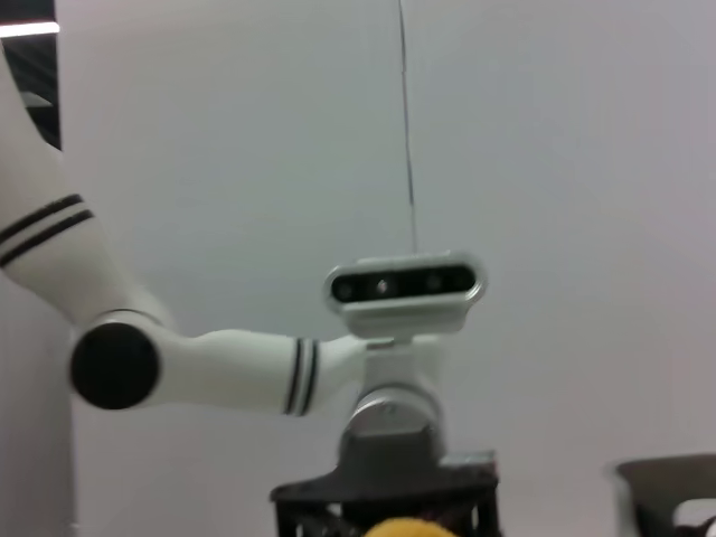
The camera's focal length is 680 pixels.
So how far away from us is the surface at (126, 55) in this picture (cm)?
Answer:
78.7 centimeters or so.
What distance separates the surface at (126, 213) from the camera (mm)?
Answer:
It's about 771 millimeters away.
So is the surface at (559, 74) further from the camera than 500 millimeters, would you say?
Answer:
yep
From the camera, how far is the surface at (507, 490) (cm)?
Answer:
75.2 centimeters, roughly.
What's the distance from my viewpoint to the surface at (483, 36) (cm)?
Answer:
It's roughly 76.9 centimeters from the lens.
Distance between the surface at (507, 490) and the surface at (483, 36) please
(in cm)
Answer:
50.8 centimeters or so.
